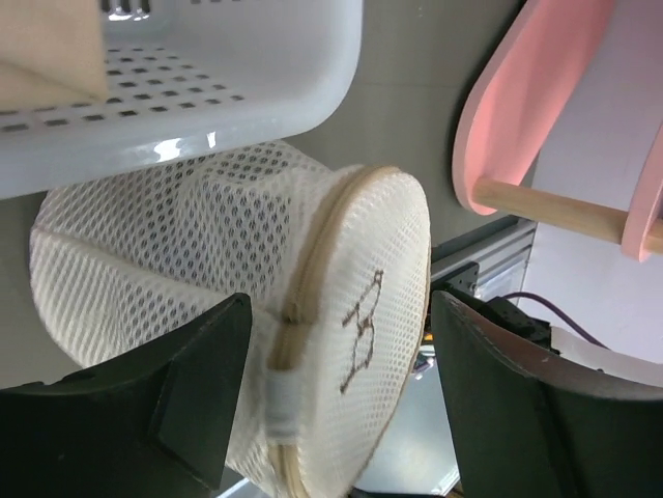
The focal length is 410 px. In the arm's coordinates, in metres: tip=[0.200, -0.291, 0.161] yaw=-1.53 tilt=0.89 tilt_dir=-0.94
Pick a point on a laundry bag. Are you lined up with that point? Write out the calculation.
Laundry bag: at (137, 251)
Where the gripper would land if it went straight down: (324, 294)
Offset right in the picture ≈ -0.039 m
Offset up in the picture ≈ 0.005 m
Picture right, in the arm's axes = (cos(yaw), sin(yaw)) = (cos(-1.53), sin(-1.53)) = (0.041, -0.999)
Picture up, in the arm's axes = (-sin(yaw), cos(yaw)) = (0.999, 0.041)
Move = offset right × picture right + offset up × picture up = -0.039 × (0.041, -0.999) + 0.005 × (0.999, 0.041) = (0.003, 0.039) m
Target = tip + move = (0.200, -0.291) + (0.003, 0.039) = (0.203, -0.252) m
Length of the move = √(0.003² + 0.039²) = 0.039 m
Lined up (within 0.02 m)? 0.039 ≥ 0.02, so no
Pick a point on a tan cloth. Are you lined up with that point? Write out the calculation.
Tan cloth: at (52, 44)
Where the gripper would land if it went straight down: (324, 294)
Offset right in the picture ≈ -0.065 m
Offset up in the picture ≈ 0.085 m
Picture right, in the arm's axes = (cos(yaw), sin(yaw)) = (cos(-1.53), sin(-1.53)) = (0.041, -0.999)
Picture up, in the arm's axes = (-sin(yaw), cos(yaw)) = (0.999, 0.041)
Move = offset right × picture right + offset up × picture up = -0.065 × (0.041, -0.999) + 0.085 × (0.999, 0.041) = (0.082, 0.068) m
Target = tip + move = (0.200, -0.291) + (0.082, 0.068) = (0.282, -0.223) m
Length of the move = √(0.082² + 0.068²) = 0.107 m
Lined up (within 0.02 m)? 0.107 ≥ 0.02, so no
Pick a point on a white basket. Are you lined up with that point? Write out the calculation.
White basket: at (210, 75)
Where the gripper would land if it went straight down: (324, 294)
Offset right in the picture ≈ 0.005 m, after correcting for the viewing angle (in raw pixels, the point is left of the landing spot)
Offset up in the picture ≈ 0.077 m
Picture right, in the arm's axes = (cos(yaw), sin(yaw)) = (cos(-1.53), sin(-1.53)) = (0.041, -0.999)
Picture up, in the arm's axes = (-sin(yaw), cos(yaw)) = (0.999, 0.041)
Move = offset right × picture right + offset up × picture up = 0.005 × (0.041, -0.999) + 0.077 × (0.999, 0.041) = (0.077, -0.002) m
Target = tip + move = (0.200, -0.291) + (0.077, -0.002) = (0.277, -0.293) m
Length of the move = √(0.077² + (-0.002)²) = 0.077 m
Lined up (within 0.02 m)? 0.077 ≥ 0.02, so no
